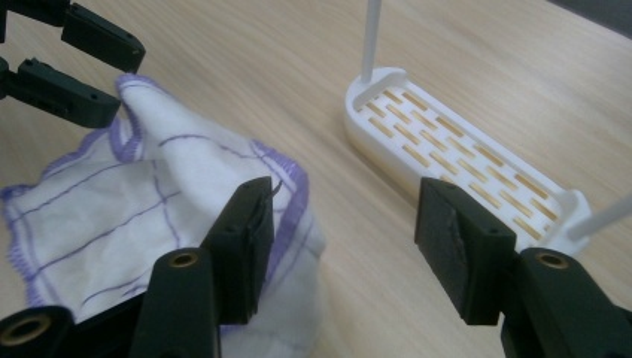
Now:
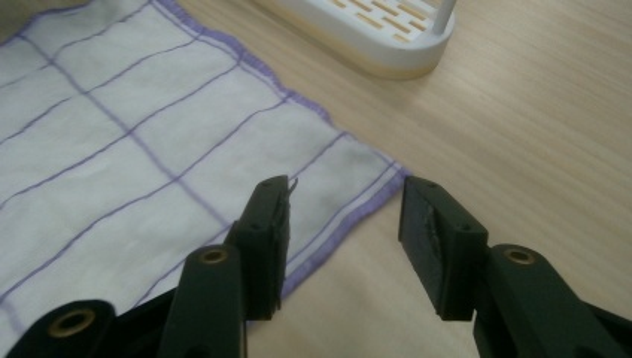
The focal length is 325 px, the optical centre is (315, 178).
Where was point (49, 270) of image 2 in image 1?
out of view
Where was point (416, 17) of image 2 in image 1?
[537, 193]
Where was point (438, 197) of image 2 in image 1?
on the gripper
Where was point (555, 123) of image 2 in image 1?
out of view
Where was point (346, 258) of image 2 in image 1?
out of view
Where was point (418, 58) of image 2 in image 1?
hidden
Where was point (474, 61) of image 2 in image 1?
[602, 250]
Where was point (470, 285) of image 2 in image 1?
on the gripper
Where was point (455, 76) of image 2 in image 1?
hidden
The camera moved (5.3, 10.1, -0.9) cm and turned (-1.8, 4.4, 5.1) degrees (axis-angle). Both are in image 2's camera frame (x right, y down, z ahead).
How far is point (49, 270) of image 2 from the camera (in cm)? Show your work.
Same point in image 1: out of view, so can't triangulate
Depth by eye ~ 15.4 cm
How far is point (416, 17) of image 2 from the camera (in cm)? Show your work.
Same point in image 1: (537, 193)
Lens distortion: small
Without the rotation = (537, 193) rotated by (1.8, -4.4, -5.1) degrees = (502, 165)
Shift in y = 165 - 17 = 148 px
Pixels from centre = 165 - 178 = -13 px
Depth = (focal length * move down - pixels from centre * move ahead) / shift = (325 * 10.1 - (-13) * (-0.9)) / 148 = (3282.5 - 11.7) / 148 = 3270.8 / 148 = 22.1 cm
